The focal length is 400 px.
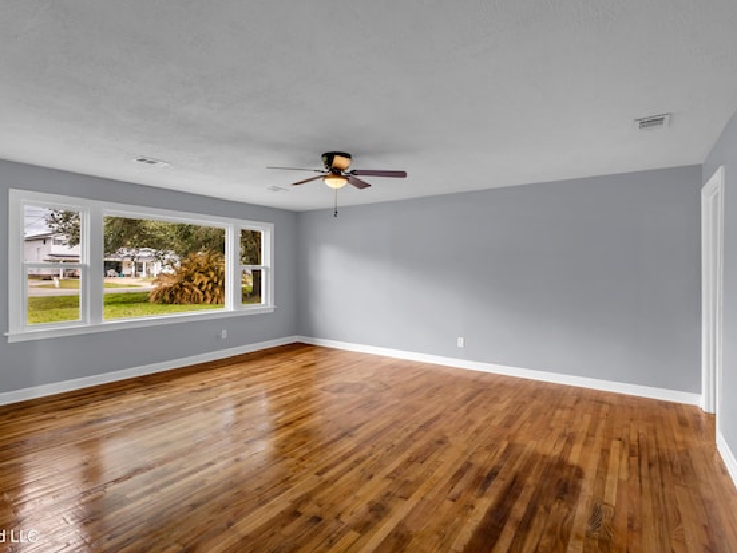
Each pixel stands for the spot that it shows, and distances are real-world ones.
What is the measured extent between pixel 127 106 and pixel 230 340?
13.9 ft

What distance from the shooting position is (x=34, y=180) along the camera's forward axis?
4030 mm

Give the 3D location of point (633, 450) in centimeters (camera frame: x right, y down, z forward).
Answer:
(205, 135, 319)

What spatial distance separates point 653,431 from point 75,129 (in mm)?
5421

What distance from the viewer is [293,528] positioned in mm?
2101

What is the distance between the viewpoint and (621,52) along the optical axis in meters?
2.07

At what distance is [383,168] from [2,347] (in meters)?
4.31

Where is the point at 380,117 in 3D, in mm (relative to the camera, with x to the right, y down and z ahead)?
(81, -1157, 2887)

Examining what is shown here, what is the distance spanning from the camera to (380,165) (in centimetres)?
415

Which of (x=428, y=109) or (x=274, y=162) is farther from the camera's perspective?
(x=274, y=162)

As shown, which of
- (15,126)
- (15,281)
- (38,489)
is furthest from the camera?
(15,281)

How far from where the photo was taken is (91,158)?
379 cm

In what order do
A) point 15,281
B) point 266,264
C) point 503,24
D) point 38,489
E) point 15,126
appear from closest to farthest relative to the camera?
point 503,24 < point 38,489 < point 15,126 < point 15,281 < point 266,264

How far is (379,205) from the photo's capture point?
6454 mm

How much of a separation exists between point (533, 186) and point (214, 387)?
463 centimetres

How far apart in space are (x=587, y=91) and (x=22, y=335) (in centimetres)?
543

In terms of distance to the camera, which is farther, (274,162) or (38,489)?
(274,162)

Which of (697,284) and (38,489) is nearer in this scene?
(38,489)

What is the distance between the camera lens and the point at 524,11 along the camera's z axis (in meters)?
1.72

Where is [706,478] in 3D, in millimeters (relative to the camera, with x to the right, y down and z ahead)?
(2252, 1350, 2763)

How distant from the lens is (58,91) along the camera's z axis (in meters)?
2.38

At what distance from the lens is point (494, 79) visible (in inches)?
92.2

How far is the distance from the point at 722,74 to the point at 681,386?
3337 mm
